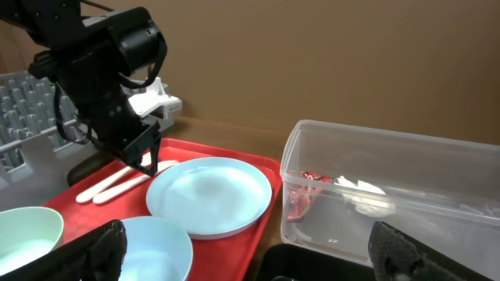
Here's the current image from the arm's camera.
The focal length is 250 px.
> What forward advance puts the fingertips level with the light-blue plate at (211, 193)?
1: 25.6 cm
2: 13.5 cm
1: 25.6 cm
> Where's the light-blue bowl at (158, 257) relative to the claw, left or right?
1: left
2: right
1: left
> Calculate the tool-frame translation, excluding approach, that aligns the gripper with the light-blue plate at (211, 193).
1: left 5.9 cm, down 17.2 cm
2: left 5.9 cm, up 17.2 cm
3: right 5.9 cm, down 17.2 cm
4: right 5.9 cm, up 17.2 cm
1: left 5.9 cm, down 17.2 cm
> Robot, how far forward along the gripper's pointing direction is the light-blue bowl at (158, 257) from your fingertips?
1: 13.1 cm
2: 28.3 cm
1: 13.1 cm
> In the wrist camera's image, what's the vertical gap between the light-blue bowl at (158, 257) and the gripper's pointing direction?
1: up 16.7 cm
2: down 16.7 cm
2: down 16.7 cm
